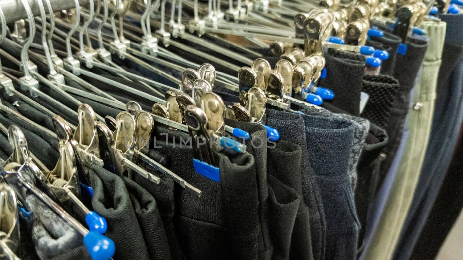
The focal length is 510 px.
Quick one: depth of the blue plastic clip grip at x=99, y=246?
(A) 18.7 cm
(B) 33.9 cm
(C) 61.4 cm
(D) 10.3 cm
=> B
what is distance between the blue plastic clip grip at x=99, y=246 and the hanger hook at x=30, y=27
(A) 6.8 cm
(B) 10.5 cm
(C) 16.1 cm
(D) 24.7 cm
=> D
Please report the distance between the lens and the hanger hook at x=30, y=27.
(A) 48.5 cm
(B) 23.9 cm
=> A
